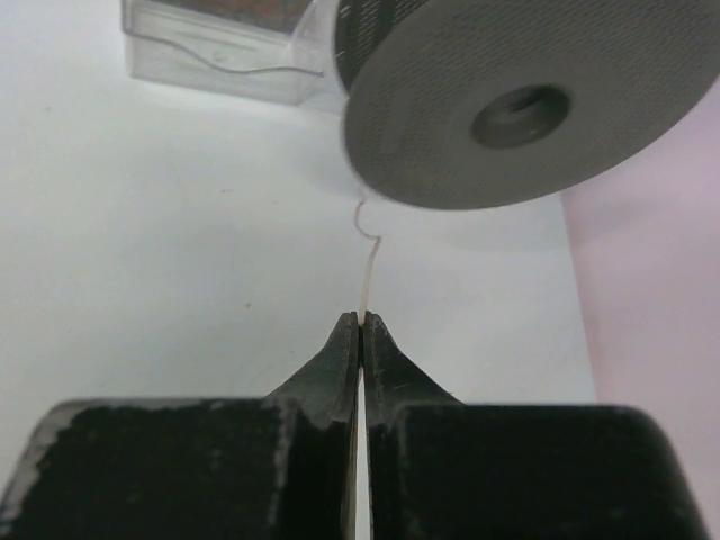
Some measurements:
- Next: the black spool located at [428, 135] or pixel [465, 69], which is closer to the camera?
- pixel [465, 69]
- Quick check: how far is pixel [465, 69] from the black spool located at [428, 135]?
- ~4.7 cm
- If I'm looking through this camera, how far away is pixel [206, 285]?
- ~37.4 cm
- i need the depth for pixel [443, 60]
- ~20.2 cm
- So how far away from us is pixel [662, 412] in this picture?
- ~52.5 cm
